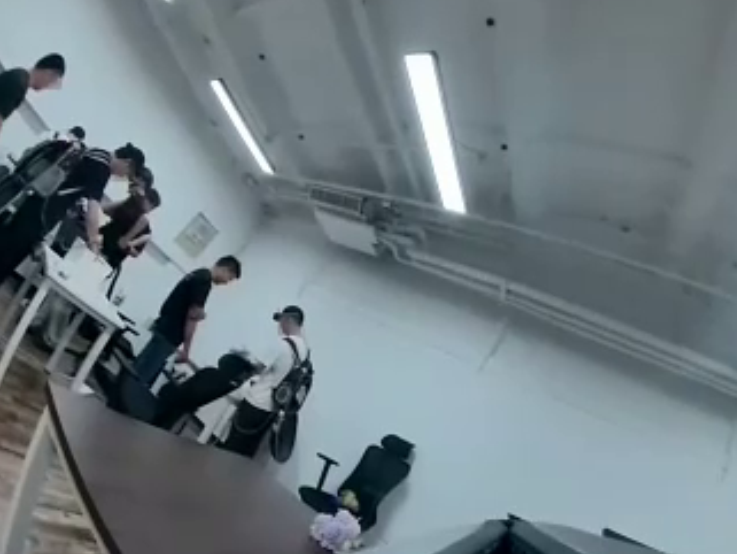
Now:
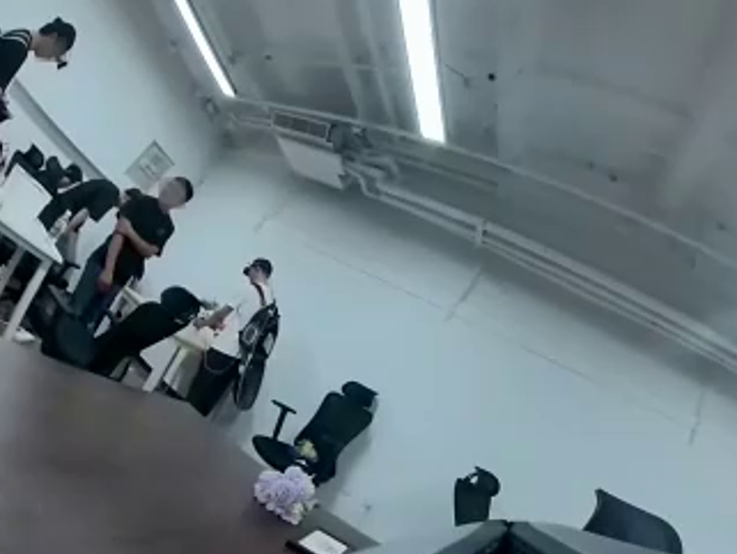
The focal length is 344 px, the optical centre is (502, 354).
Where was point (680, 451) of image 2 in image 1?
[712, 490]
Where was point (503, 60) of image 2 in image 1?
[513, 131]
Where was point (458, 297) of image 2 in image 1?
[487, 353]
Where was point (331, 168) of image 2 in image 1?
[365, 238]
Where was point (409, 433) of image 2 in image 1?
[445, 483]
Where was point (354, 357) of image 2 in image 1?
[393, 412]
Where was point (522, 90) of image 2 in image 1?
[532, 158]
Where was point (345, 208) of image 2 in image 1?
[379, 273]
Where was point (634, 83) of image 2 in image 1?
[633, 141]
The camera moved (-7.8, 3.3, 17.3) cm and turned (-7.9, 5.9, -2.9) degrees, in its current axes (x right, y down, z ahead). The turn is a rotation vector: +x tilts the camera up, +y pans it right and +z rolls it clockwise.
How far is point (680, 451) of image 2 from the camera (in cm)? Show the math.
Match in image 1: (712, 490)
Lens distortion: too large to triangulate
Estimated depth ≈ 284.7 cm
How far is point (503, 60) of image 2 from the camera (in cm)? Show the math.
Match in image 1: (513, 131)
Lens distortion: too large to triangulate
Estimated depth ≈ 224.5 cm
